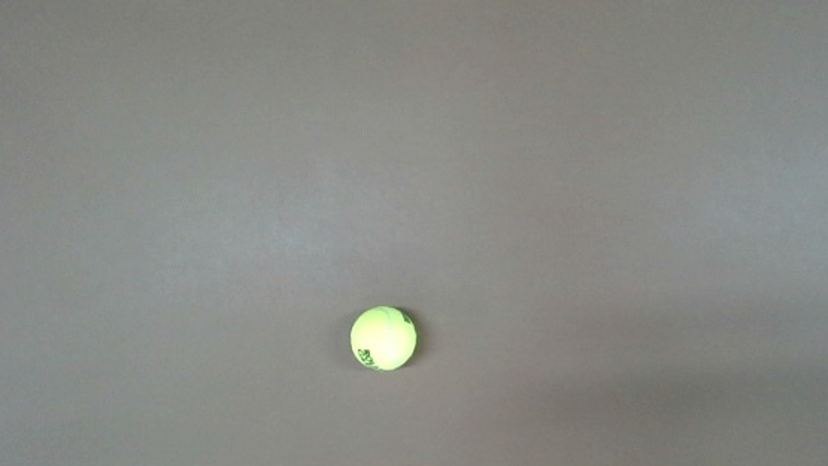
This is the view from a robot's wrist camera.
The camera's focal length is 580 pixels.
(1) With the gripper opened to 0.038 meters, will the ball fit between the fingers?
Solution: no
